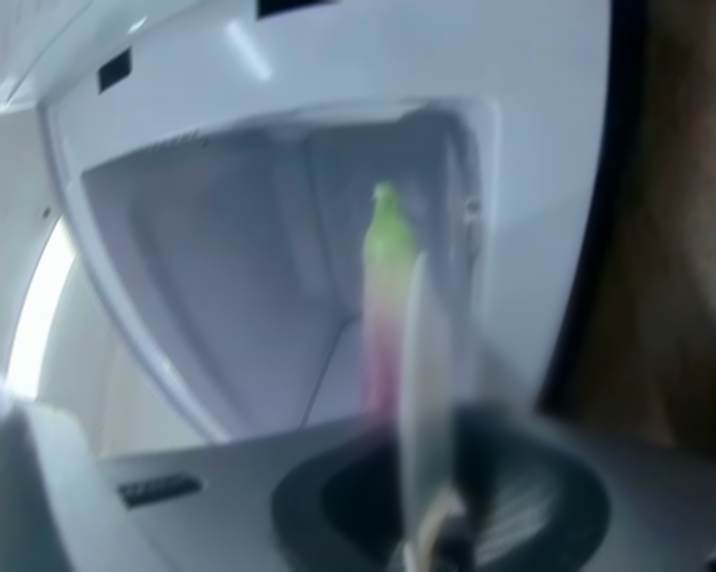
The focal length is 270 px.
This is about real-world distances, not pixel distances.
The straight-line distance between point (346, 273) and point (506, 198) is 34 cm.
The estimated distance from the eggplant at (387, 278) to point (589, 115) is 10 cm.
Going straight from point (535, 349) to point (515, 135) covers 8 cm.
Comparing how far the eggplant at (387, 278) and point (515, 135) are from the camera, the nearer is point (515, 135).
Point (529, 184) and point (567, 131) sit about 2 cm from each other.
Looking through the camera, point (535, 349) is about 9 cm away.
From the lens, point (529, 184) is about 6 cm away.
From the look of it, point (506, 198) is 6 cm from the camera.
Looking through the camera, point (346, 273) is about 40 cm away.
